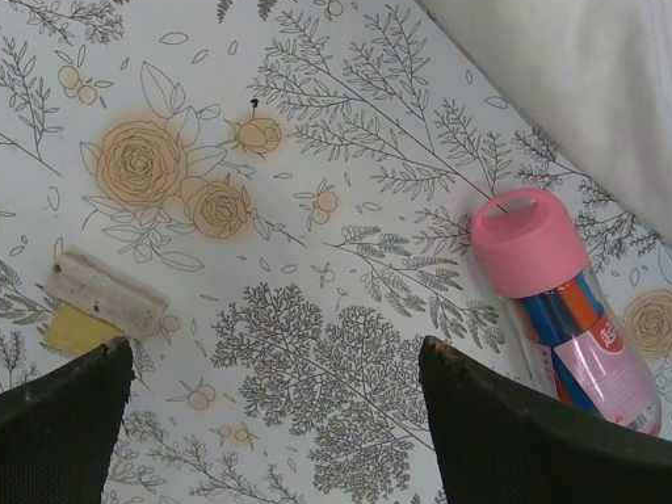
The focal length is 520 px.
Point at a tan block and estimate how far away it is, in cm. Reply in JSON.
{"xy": [101, 305], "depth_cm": 24.0}
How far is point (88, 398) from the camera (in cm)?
11.6
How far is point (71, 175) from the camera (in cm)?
23.7
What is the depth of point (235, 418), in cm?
27.2
